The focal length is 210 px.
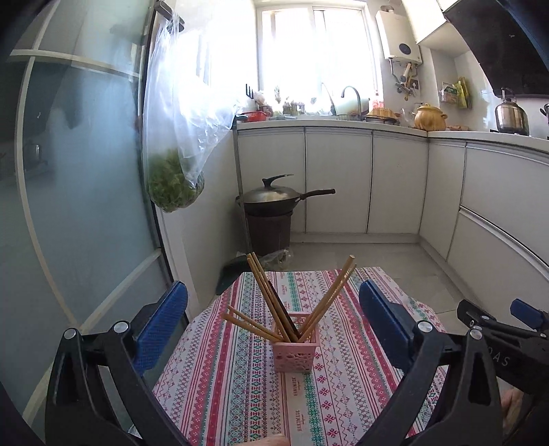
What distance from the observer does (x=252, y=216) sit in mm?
1053

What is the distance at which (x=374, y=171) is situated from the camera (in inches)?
44.84

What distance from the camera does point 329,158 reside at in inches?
45.55

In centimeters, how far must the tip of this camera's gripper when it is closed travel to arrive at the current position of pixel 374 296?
6.3

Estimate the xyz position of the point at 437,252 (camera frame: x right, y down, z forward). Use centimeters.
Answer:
(97.7, 16.8, 98.6)

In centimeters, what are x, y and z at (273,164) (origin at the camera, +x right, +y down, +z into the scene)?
(-0.4, -35.3, 121.3)

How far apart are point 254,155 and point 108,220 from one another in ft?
3.403

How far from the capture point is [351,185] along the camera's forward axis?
1.193 m

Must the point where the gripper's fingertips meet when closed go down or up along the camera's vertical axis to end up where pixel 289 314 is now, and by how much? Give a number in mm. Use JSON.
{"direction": "down", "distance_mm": 124}

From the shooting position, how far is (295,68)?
4.968 ft

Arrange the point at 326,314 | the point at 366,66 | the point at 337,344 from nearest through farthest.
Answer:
the point at 337,344
the point at 326,314
the point at 366,66

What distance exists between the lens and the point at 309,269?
1097 mm

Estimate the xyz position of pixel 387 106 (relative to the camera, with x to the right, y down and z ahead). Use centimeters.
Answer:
(95.7, -99.8, 140.6)

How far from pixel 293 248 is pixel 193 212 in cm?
74.8

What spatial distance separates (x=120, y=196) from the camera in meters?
0.295

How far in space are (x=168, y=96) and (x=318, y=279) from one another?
56.7 centimetres

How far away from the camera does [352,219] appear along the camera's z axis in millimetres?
1271

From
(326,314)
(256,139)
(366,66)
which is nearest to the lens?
(326,314)

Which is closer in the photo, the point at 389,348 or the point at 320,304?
the point at 389,348

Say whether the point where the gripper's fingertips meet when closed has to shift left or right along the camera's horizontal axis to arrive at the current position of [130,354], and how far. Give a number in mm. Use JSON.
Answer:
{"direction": "left", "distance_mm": 55}

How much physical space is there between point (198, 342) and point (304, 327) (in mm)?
234

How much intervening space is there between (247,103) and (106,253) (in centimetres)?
145.4

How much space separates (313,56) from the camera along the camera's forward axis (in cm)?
144.1

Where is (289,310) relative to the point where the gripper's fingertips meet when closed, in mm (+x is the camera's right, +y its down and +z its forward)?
(34, 170, 344)

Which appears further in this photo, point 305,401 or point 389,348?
point 305,401

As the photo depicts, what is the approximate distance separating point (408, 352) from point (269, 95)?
1947mm

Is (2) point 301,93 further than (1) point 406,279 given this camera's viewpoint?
Yes
